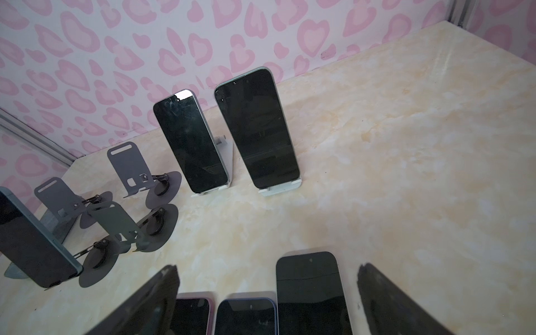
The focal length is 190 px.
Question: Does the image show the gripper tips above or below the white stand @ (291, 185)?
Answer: below

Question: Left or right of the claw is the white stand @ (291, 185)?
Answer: right

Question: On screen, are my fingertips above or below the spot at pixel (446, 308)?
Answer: above

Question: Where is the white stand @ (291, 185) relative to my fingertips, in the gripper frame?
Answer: 3.6 cm to the right, 5.7 cm down and 17.6 cm forward

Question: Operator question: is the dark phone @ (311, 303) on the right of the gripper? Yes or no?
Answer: yes

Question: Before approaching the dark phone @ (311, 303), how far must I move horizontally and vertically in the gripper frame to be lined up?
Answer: 4.6 cm to the right and 11.2 cm down

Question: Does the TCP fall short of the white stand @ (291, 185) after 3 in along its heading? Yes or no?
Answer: yes

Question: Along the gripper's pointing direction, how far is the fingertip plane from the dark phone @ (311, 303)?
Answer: approx. 5.2 cm

